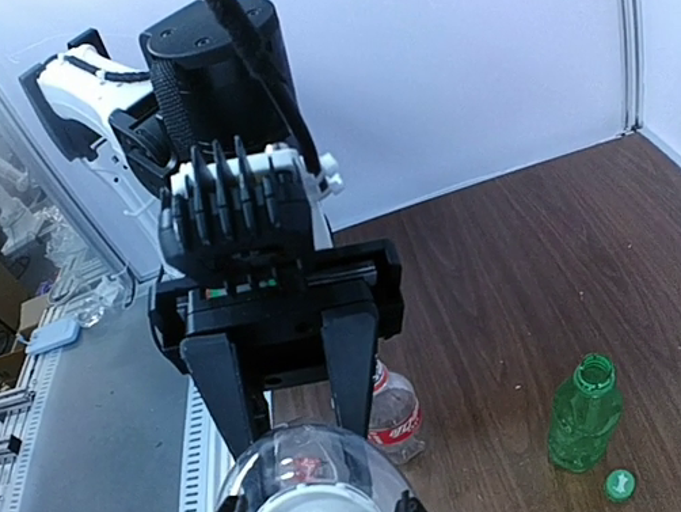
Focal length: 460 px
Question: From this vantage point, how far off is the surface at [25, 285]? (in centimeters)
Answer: 257.3 cm.

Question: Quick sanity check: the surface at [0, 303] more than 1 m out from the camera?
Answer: Yes.

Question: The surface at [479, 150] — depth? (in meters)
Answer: 0.756 m.

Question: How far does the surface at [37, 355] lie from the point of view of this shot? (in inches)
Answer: 30.9 in.

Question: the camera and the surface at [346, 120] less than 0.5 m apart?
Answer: No.

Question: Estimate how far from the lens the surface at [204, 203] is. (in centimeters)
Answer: 9.6 cm.

